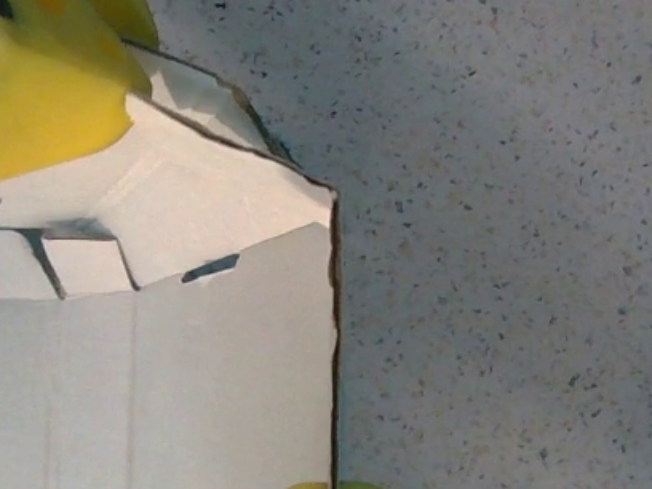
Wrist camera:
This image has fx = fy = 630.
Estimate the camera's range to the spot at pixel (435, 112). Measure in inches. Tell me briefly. Close to 10.1 in.
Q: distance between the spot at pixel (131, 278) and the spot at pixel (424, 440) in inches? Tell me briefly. About 4.8 in.
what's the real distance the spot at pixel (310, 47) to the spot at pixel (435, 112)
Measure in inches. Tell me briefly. Around 2.2 in, point to point.
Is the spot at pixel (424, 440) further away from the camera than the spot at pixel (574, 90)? no
